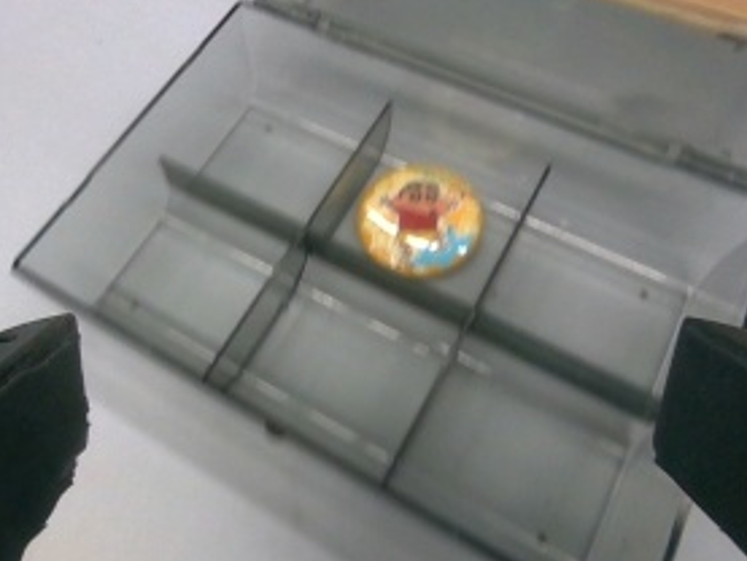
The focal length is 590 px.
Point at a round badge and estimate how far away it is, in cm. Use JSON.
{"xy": [419, 211], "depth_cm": 20.8}
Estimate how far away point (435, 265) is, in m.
0.201
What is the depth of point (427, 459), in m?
0.180
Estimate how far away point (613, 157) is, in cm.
18.1
